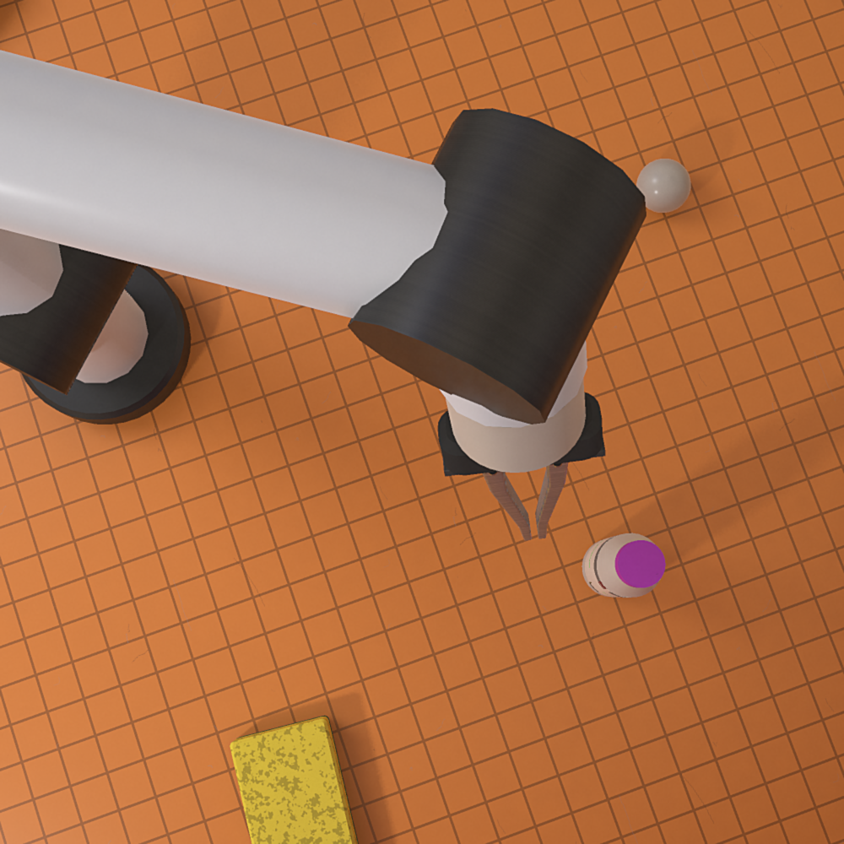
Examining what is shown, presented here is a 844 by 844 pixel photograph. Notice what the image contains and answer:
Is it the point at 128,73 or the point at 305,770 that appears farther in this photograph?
the point at 128,73

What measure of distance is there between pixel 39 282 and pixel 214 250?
9.21 inches

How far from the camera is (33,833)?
89.4 centimetres

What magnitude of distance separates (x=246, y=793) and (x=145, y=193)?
0.509m

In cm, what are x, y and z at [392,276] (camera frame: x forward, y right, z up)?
(51.1, -1.2, 5.9)

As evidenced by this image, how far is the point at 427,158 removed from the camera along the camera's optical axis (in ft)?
3.156

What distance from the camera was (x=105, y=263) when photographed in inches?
29.03

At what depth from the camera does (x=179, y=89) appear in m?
0.968

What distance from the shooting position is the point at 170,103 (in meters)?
0.515

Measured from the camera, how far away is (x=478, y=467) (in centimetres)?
65.1

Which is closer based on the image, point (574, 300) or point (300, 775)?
point (574, 300)

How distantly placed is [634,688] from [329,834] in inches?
9.41

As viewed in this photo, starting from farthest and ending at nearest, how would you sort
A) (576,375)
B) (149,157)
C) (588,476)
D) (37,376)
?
(588,476)
(37,376)
(576,375)
(149,157)

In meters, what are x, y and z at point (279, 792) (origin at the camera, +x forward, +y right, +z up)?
(0.872, -0.098, -0.256)

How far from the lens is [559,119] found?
96.6 cm

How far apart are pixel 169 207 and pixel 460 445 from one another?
202mm

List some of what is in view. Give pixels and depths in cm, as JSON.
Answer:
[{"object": "bottle", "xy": [624, 565], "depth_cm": 79.5}]

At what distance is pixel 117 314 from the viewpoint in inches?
32.28
